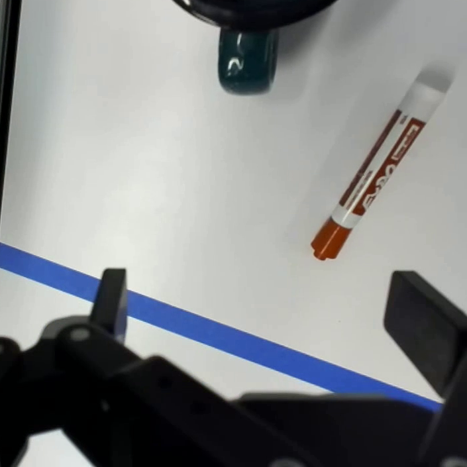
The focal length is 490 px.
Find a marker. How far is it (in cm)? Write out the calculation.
Position in the image: (415, 110)
Endpoints: (316, 258), (431, 86)
Size in pixels = √((431 − 316)² + (258 − 86)²) = 207 px
True size ≈ 11.9 cm
Distance from the camera = focal length × true size / size in pixels = 490 × 11.9 / 207 = 28.2 cm
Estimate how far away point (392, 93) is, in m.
0.284
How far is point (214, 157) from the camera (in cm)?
32.6
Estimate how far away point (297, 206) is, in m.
0.324
